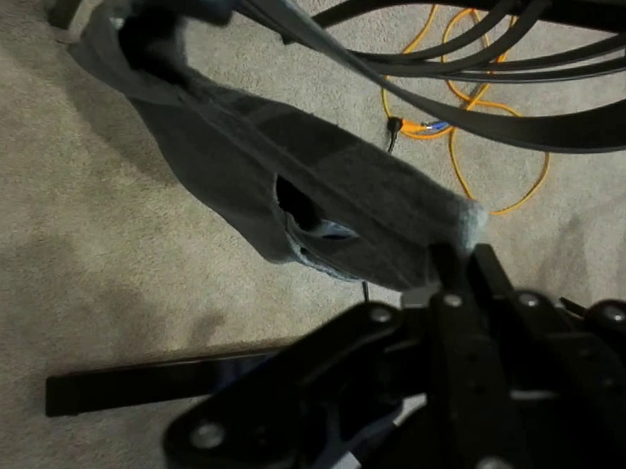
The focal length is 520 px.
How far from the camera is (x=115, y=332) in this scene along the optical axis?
3.764 ft

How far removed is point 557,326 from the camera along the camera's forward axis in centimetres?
11.3

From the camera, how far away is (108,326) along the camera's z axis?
1138 mm

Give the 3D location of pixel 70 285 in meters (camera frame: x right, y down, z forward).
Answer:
(-0.477, 0.102, 1.094)

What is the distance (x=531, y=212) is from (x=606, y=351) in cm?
166.9

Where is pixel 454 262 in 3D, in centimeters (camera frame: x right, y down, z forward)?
(4.3, 0.8, 15.3)

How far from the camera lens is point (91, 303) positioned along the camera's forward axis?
1116 mm

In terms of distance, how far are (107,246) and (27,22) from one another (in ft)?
1.409

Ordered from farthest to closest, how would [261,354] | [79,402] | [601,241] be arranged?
[601,241] → [261,354] → [79,402]

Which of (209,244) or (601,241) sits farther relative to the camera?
(601,241)

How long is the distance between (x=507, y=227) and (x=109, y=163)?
1.145 meters

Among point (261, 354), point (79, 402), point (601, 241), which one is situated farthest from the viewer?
point (601, 241)

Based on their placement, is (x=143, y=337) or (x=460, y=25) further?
(x=460, y=25)

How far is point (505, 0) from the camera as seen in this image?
0.537m

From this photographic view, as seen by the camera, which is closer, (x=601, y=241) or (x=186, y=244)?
(x=186, y=244)

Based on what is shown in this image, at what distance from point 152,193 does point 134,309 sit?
249 mm

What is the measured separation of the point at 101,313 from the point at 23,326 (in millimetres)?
134

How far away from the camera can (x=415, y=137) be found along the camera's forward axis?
1.371 m

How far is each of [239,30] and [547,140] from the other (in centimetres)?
98.1

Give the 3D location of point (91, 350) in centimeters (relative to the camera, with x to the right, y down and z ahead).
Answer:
(-45.2, 24.0, 113.4)

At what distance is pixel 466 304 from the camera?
0.411 ft

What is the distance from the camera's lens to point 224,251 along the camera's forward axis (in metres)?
1.212

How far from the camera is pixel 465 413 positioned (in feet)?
0.263
